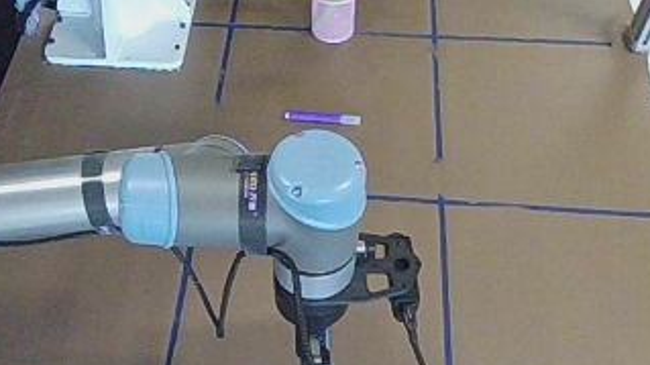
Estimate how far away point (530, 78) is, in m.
1.403
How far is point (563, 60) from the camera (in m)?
1.432
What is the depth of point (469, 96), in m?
1.374
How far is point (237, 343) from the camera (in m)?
1.090
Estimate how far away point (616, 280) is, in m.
1.153
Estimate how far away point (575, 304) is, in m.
1.127
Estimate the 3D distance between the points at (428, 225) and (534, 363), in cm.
27.1
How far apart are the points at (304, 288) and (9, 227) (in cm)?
29.7
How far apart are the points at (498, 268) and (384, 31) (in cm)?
55.5
